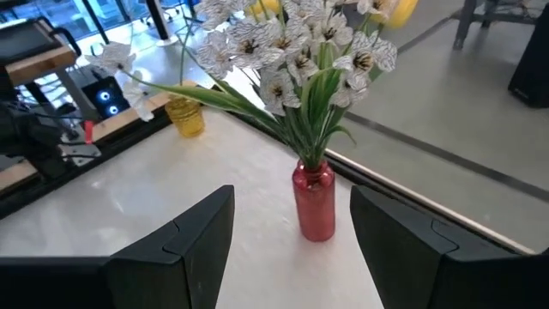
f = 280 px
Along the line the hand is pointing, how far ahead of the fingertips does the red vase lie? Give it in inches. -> 8.0
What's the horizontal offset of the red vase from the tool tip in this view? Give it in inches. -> right: 1.5
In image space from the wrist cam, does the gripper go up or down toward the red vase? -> down
